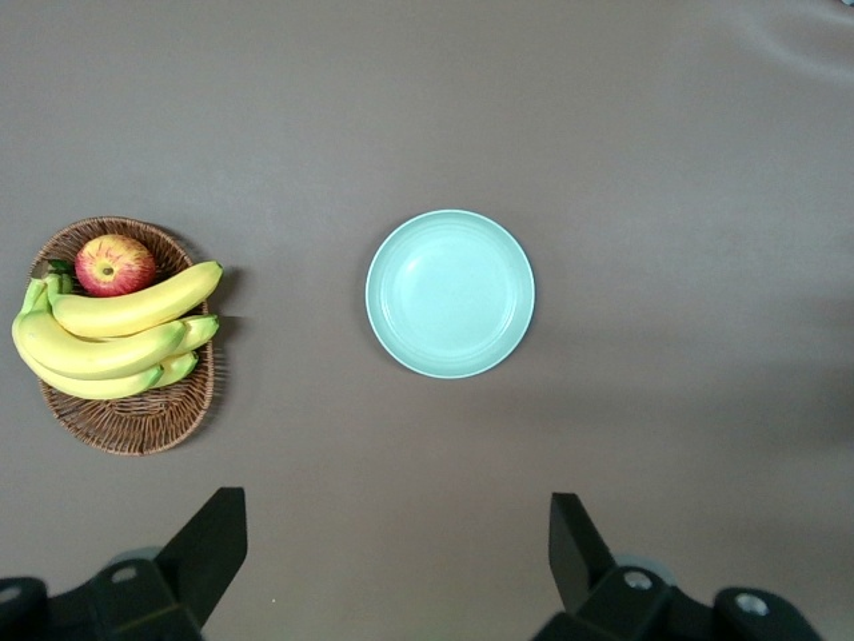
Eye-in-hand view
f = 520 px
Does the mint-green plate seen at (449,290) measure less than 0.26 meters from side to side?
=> Yes
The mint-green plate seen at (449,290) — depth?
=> 62.7 centimeters
